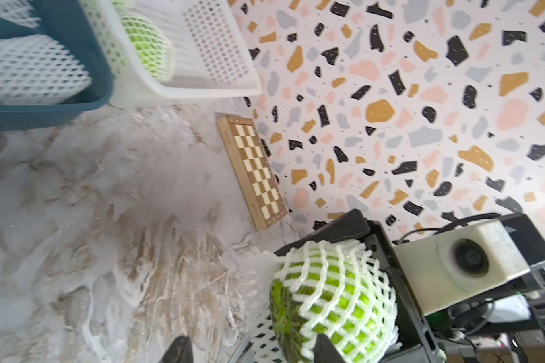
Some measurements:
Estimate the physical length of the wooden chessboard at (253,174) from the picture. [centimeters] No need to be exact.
approx. 24 cm
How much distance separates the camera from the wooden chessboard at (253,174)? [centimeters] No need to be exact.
approx. 58 cm
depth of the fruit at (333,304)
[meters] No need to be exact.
approx. 0.14 m
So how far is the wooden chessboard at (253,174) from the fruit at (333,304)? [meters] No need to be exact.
approx. 0.45 m
